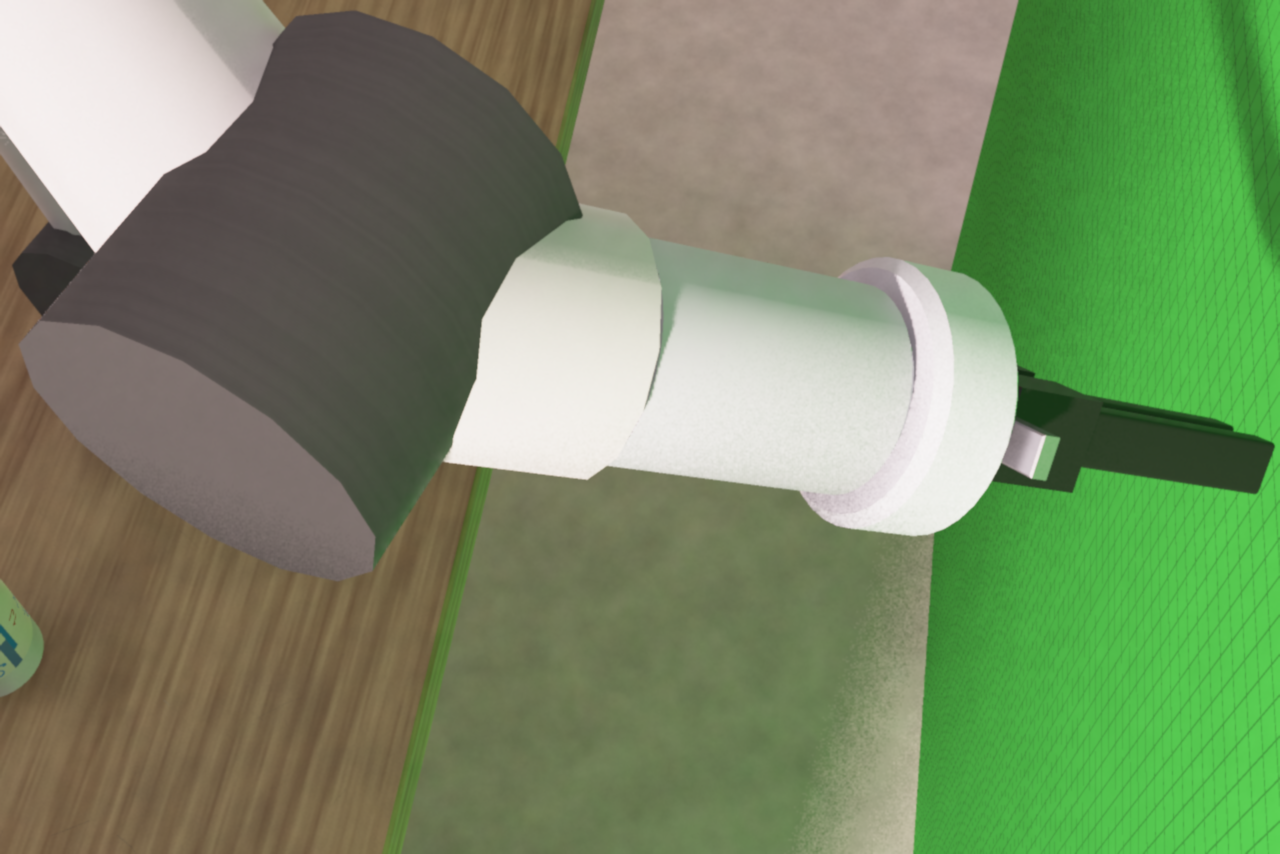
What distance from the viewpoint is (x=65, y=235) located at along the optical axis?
677 mm

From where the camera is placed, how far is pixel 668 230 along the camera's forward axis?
2.028 meters

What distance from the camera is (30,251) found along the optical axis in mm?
680

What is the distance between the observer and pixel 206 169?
0.320m

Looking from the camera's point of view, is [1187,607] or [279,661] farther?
[279,661]

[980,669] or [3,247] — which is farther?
[980,669]

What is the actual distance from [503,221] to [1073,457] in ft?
0.608

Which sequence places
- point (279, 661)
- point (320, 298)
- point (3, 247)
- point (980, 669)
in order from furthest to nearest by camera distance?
point (980, 669), point (3, 247), point (279, 661), point (320, 298)

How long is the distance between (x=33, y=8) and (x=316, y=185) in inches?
3.27

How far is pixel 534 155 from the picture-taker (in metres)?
0.342

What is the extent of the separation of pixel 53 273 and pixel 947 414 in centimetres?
44.8

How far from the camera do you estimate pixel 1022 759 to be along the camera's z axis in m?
1.029

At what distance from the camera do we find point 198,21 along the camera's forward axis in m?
0.339

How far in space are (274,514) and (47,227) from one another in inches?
16.23

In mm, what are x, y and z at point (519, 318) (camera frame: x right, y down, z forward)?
(-26, -23, 339)

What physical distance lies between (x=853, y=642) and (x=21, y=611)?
45.17 inches

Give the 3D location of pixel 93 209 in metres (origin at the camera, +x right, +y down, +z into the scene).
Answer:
(-0.117, -0.047, 0.337)

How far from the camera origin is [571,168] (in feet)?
6.844

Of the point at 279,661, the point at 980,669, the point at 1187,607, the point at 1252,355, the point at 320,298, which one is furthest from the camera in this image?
the point at 980,669

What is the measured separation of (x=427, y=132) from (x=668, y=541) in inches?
58.09

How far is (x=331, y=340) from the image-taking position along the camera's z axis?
0.304 metres

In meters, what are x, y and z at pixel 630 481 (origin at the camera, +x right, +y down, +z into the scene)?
(-0.011, 0.064, 1.830)

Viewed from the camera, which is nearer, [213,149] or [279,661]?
[213,149]
